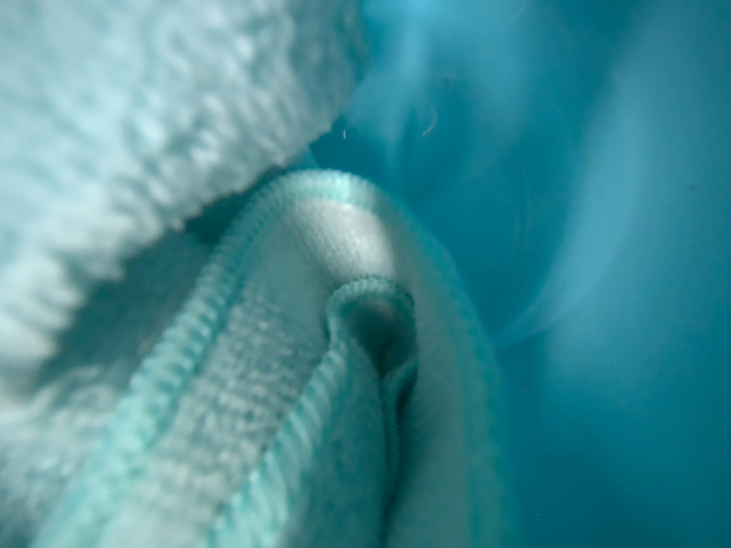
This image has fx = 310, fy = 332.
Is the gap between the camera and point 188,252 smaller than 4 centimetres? Nope.
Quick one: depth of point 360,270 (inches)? Around 3.0 inches.
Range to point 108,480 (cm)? Around 5.3 centimetres.
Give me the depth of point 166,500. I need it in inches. Around 2.1 inches.
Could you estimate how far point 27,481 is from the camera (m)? Around 0.053 metres.
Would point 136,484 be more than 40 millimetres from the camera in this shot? Yep.
